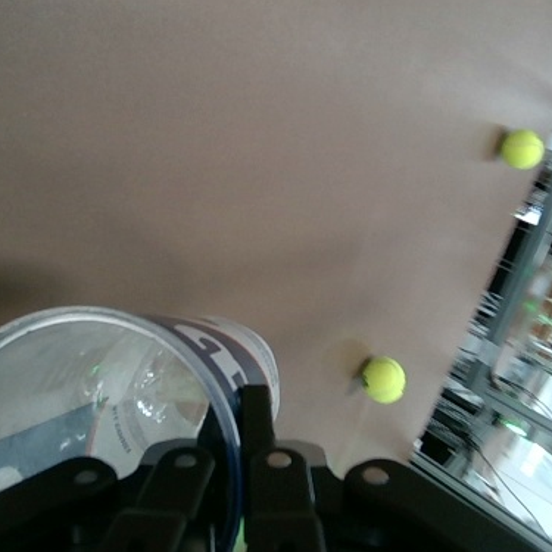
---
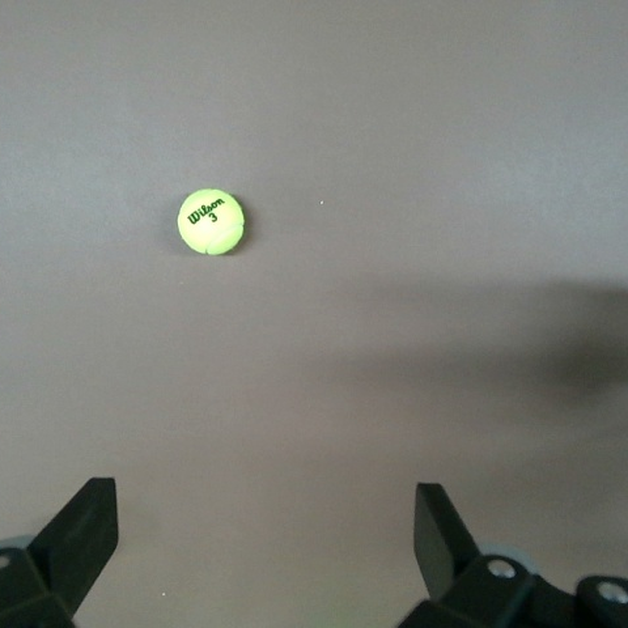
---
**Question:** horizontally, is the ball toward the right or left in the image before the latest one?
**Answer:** right

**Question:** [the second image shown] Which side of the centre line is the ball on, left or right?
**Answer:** left

